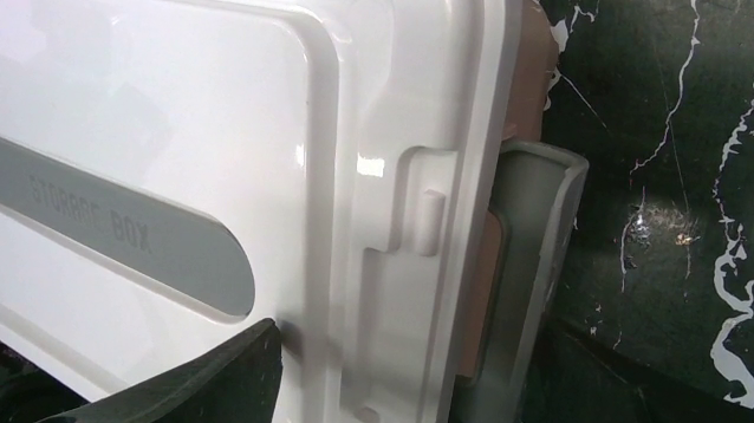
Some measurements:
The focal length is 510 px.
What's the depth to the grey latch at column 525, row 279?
0.126 metres
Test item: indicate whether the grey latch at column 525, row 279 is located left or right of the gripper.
Right
